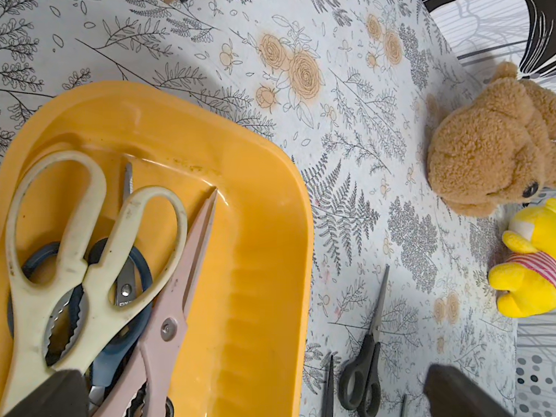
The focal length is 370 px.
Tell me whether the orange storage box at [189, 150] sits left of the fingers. yep
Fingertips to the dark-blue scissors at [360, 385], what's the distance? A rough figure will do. approximately 12 inches
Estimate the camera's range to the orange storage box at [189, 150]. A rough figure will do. approximately 9 inches
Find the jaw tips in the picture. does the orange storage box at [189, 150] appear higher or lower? higher
